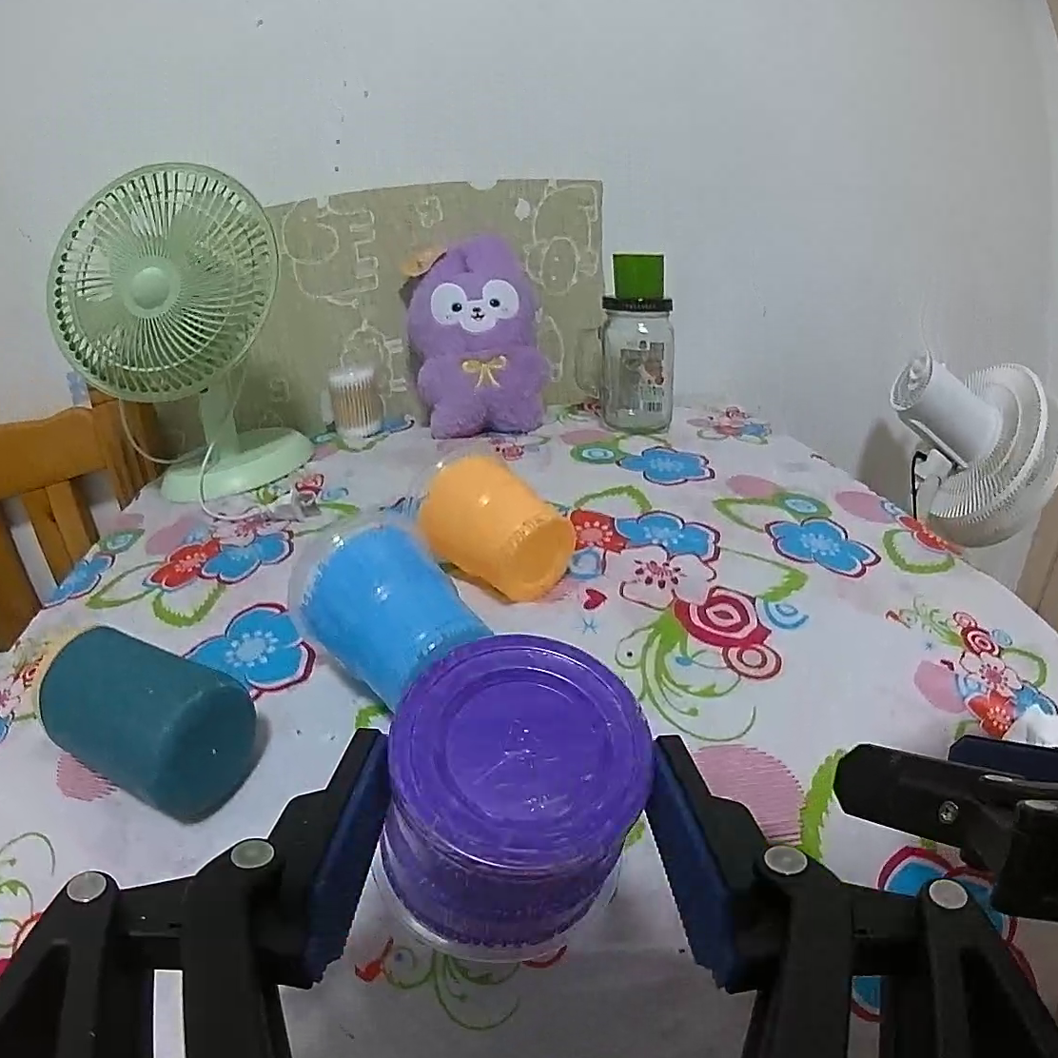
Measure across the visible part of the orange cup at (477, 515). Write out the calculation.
Actual size: about 9.3 cm
Edge pixels: (431, 474), (554, 584)
Size in the image = sqrt((554 - 431)^2 + (584 - 474)^2) = 165 px
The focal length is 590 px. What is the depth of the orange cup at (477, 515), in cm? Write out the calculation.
Distance from the camera = focal length * actual size / size in the image = 590 * 9.3 / 165 = 33.3 cm
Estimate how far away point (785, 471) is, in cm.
48.5
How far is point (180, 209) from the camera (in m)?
0.348
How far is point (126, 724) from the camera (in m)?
0.186
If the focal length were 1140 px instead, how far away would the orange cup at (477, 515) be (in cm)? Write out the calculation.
Distance from the camera = focal length * actual size / size in the image = 1140 * 9.3 / 165 = 64.3 cm
